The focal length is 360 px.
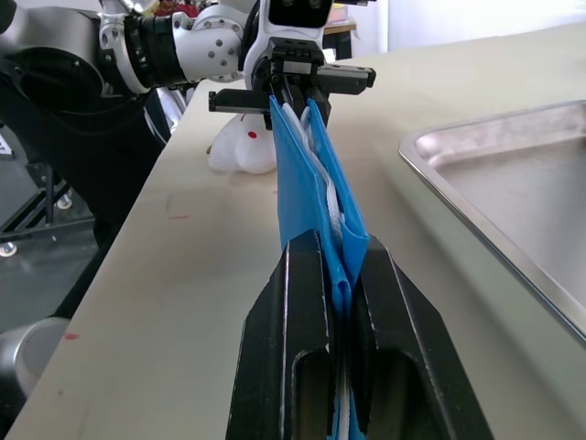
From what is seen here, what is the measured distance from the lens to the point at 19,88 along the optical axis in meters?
0.29

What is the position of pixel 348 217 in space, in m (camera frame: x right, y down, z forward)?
(0.012, 0.000, 0.081)

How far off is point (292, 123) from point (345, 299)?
0.329 feet

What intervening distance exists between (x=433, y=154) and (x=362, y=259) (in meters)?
0.25

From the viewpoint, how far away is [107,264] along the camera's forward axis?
24.5cm

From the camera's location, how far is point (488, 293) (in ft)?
0.58

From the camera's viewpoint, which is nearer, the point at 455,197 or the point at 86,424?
the point at 86,424

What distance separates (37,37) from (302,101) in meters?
0.22

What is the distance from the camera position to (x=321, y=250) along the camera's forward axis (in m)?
0.08

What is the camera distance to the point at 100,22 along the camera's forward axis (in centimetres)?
30.4

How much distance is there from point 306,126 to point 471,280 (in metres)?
0.12

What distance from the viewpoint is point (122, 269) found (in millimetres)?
238

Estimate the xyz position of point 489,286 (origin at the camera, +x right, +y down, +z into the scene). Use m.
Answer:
(0.099, 0.035, 0.182)

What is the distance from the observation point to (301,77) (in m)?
0.24

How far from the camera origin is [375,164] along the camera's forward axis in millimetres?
312

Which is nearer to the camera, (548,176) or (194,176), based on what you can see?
(548,176)

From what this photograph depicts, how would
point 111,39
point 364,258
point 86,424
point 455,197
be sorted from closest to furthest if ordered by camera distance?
point 364,258 → point 86,424 → point 455,197 → point 111,39
